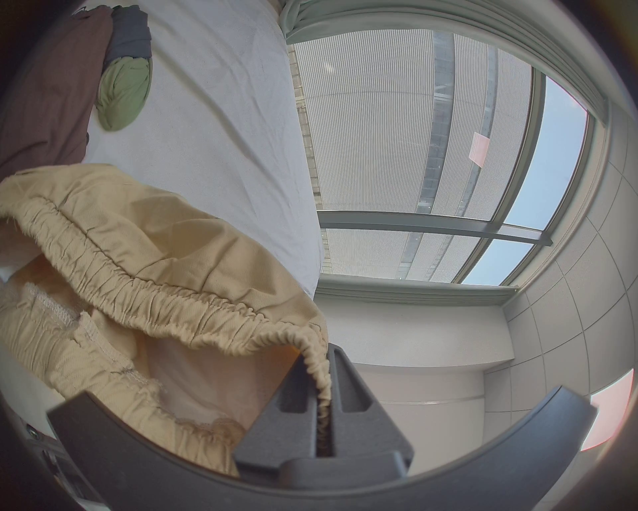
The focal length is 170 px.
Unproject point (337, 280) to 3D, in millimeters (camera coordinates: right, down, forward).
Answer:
(207, 274, 1887)

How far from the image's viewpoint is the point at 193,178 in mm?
312

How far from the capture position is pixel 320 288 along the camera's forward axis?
6.577ft

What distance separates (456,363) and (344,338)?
4.528 feet

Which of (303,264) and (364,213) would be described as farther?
(364,213)

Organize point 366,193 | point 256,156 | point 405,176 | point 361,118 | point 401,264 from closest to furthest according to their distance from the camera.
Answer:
1. point 256,156
2. point 361,118
3. point 405,176
4. point 366,193
5. point 401,264

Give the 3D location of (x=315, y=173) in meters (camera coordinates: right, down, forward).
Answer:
(-0.025, -0.631, 1.244)

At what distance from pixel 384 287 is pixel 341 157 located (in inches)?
54.00

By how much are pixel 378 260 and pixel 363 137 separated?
3.750ft

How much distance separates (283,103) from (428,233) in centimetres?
137.6

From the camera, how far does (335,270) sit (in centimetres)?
197.0

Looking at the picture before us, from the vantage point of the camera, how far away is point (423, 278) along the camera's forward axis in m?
1.781

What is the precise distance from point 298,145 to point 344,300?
1774 mm

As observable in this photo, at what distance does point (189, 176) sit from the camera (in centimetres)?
30.0

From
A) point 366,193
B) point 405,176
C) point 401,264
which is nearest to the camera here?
point 405,176

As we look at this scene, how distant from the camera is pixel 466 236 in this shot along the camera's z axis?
46.96 inches

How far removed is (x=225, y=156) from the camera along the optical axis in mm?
389

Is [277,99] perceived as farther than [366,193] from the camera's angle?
No

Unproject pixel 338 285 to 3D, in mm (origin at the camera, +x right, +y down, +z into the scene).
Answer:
(223, 336, 1925)

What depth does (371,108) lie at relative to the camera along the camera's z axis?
2.687ft

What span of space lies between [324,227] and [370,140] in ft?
2.523

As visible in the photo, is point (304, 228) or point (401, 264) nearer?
point (304, 228)

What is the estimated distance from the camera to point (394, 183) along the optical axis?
46.26 inches
